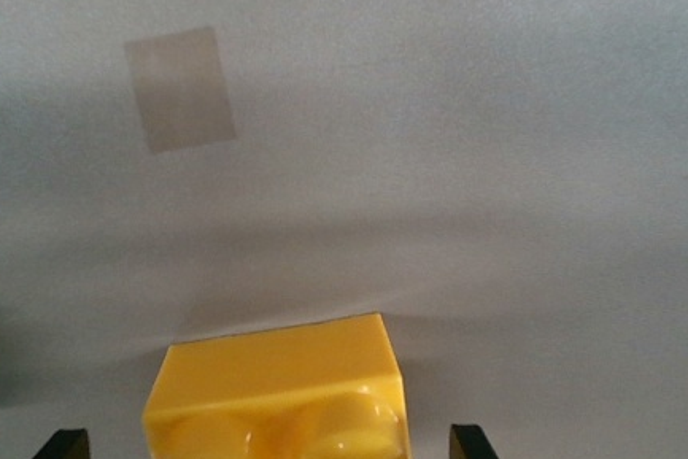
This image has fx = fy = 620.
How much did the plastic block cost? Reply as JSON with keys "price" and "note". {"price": null, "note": "can't tell the price from a photo"}
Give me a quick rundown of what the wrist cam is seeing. A shiny yellow plastic block with rounded studs sits at the bottom of the view, on a plain greyish surface. Two dark tips, probably the gripper's, poke in at the bottom edge on either side of it. There's also a flat tan patch towards the upper left, and the rest of the surface is mostly bare with soft shadows.
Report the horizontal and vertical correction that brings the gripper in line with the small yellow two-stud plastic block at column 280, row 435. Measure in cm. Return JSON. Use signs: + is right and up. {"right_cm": 0.3, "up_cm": 0.7}
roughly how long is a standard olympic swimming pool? 50 metres
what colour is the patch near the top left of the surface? Brownish tan
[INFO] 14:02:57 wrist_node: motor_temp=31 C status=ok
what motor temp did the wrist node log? The wrist node logged a motor temperature of 31 C.
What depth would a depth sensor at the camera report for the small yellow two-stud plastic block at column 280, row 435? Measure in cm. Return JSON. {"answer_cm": 15.0}
